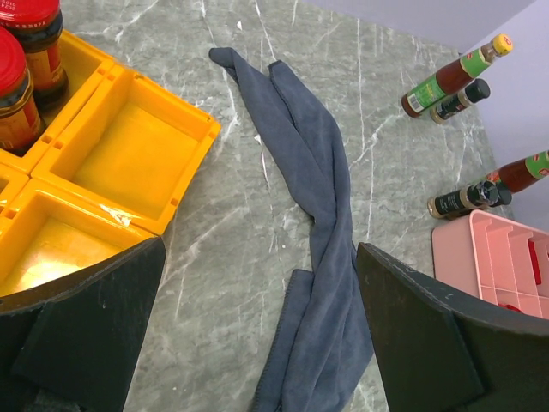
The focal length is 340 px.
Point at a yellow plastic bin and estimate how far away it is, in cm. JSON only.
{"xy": [130, 154], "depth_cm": 39.4}
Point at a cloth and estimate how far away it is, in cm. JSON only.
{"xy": [321, 354], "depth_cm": 41.4}
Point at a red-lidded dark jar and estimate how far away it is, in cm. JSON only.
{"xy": [33, 21], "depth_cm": 25.8}
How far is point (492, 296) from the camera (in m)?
0.516
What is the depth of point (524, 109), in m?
0.737
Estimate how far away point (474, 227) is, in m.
0.558
